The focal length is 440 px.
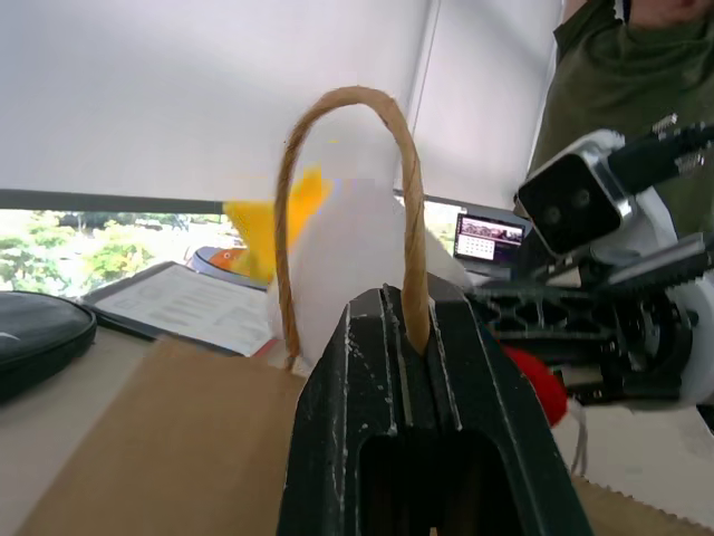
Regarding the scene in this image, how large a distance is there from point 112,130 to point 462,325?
0.819 meters

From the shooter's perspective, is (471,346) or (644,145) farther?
(644,145)

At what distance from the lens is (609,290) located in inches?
5.94

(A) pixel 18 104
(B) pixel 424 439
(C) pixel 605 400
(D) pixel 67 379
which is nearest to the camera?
(B) pixel 424 439

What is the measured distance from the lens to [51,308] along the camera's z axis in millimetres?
459

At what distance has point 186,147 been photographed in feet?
2.825

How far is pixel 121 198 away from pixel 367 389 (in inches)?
32.81

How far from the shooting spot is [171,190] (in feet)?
2.818

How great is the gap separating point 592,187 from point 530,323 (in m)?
0.072

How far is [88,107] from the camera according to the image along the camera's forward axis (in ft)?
2.246

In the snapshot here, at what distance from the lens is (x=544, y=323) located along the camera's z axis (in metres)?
0.136

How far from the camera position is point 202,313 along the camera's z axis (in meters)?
0.529

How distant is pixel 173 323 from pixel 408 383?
1.603 feet

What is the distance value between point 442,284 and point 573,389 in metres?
0.100

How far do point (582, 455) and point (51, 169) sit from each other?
799mm

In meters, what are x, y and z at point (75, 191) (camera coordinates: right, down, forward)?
(-0.460, -0.122, 0.702)

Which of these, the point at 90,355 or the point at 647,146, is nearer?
the point at 647,146

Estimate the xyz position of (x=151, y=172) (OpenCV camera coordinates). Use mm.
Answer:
(-388, -176, 812)

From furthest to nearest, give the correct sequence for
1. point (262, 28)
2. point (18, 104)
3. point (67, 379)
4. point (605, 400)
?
point (262, 28) → point (18, 104) → point (67, 379) → point (605, 400)

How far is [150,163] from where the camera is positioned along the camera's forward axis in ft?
2.638

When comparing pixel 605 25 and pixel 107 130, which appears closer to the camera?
pixel 107 130

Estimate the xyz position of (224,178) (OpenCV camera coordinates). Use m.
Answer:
(-0.296, -0.195, 0.963)

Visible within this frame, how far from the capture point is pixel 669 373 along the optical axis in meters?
0.144
